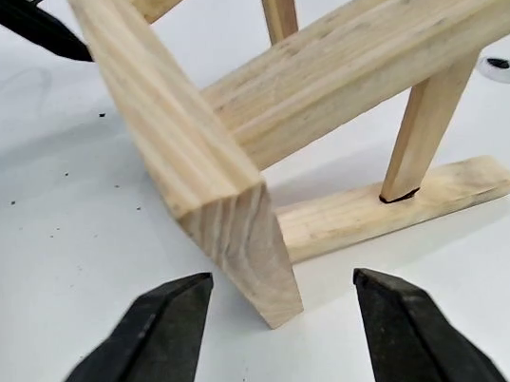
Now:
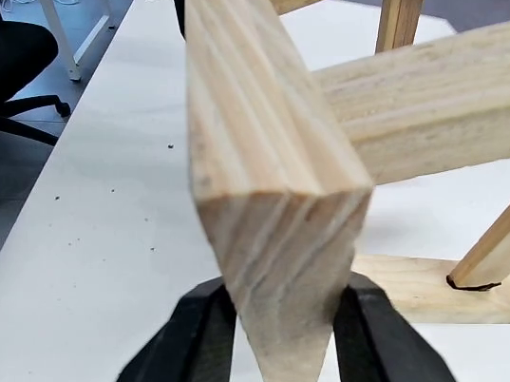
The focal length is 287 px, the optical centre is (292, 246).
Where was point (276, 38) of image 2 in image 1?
moved
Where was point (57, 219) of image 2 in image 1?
[24, 220]
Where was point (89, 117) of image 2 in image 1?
[6, 120]
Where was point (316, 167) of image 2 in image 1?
moved
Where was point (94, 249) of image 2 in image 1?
[78, 231]
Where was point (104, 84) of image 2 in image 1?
[5, 85]
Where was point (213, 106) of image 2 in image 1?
moved
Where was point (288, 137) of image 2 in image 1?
moved
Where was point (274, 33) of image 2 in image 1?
moved
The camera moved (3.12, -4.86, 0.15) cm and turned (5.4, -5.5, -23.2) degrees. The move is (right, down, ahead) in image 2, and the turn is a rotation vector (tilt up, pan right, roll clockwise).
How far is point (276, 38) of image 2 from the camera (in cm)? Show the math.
Match in image 1: it moved, so can't triangulate
Depth by eye ≈ 7.4 cm
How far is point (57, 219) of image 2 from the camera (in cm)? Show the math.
Match in image 1: (24, 220)
Lens distortion: small
Corrected for the turn = (24, 220) rotated by (-5.4, 5.5, 23.2) degrees = (98, 159)
Parallax in y = 159 - 219 = -60 px
Pixels from centre = 159 - 246 = -87 px
Depth = (focal length · move down - pixels from centre · move ahead) / parallax = (287 · (-4.86) - (-87) · 0.15) / (-60) = (-1394.82 - (-13.05)) / (-60) = -1381.77 / (-60) = 23.0 cm
